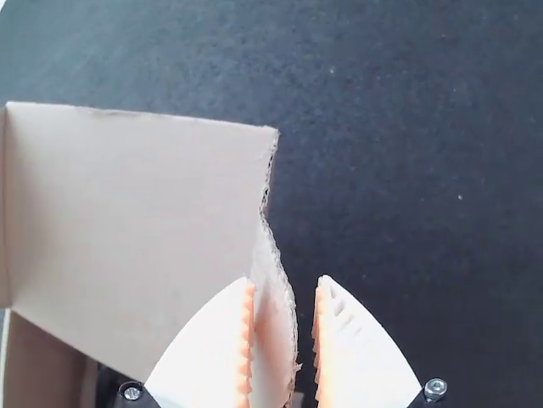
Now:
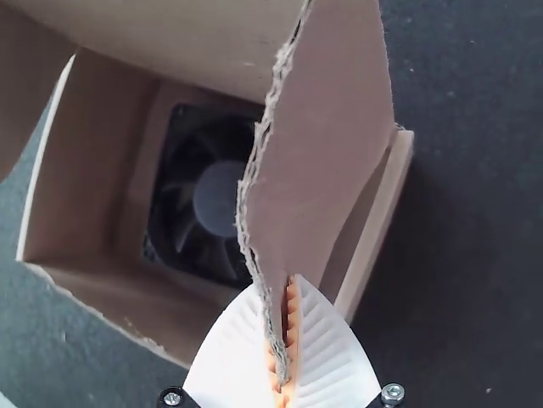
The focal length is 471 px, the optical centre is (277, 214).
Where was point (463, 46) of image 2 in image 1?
[355, 280]
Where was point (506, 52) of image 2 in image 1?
[401, 278]
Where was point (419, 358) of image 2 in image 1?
out of view
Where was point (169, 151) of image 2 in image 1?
[101, 389]
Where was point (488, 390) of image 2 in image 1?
out of view
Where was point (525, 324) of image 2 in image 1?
out of view
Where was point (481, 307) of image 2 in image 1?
out of view
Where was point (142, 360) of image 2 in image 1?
out of view
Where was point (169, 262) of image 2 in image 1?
out of view
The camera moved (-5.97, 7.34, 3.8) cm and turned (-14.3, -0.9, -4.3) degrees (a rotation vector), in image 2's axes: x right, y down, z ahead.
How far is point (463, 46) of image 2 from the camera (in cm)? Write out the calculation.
In image 1: (355, 280)
Lens distortion: too large to triangulate
Depth ≈ 24.1 cm
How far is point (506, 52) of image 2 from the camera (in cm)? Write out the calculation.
In image 1: (401, 278)
Lens distortion: too large to triangulate
Depth ≈ 23.3 cm
